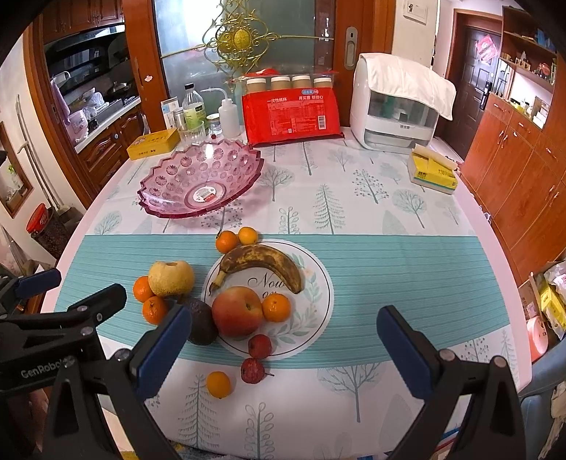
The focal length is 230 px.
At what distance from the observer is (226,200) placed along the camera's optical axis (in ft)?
1.19

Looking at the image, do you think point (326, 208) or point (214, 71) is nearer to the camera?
point (326, 208)

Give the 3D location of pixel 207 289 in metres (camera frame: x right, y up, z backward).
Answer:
(-0.121, -0.094, -0.333)

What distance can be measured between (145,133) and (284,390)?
82.63 inches

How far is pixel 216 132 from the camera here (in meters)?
0.69

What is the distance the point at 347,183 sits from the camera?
1.645ft

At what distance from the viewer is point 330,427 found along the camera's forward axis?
0.20 meters

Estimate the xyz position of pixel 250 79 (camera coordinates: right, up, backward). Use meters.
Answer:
(-0.091, 0.421, -0.513)

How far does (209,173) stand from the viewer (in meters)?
0.52

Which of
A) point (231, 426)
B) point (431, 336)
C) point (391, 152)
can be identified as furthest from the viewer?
point (391, 152)

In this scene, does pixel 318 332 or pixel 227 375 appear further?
pixel 318 332

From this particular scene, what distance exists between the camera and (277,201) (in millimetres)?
462

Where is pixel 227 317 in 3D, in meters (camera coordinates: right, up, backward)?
(-0.067, -0.106, -0.250)

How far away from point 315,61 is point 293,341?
0.80m

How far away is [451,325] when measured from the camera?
270 mm

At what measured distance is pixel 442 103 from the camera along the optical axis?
0.43m

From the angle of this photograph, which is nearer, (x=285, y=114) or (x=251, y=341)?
(x=251, y=341)

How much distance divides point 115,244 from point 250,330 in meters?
0.37

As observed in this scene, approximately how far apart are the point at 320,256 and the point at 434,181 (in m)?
0.39

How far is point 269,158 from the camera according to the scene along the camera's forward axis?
0.57 m

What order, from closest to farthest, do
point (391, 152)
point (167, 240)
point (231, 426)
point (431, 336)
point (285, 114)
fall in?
point (231, 426), point (431, 336), point (167, 240), point (285, 114), point (391, 152)

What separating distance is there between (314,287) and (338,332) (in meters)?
0.08

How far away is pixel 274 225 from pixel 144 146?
568 mm
